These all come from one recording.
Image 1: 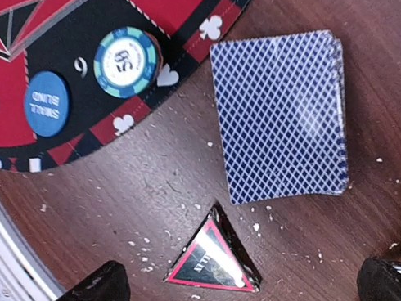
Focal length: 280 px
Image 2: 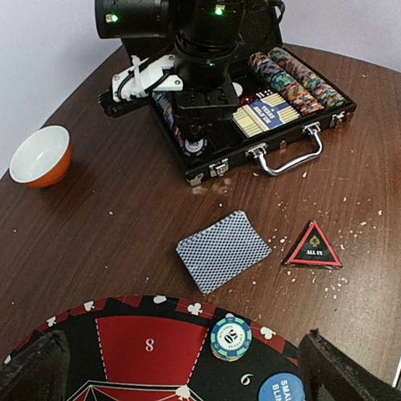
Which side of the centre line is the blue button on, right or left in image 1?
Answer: Left
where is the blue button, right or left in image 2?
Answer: Right
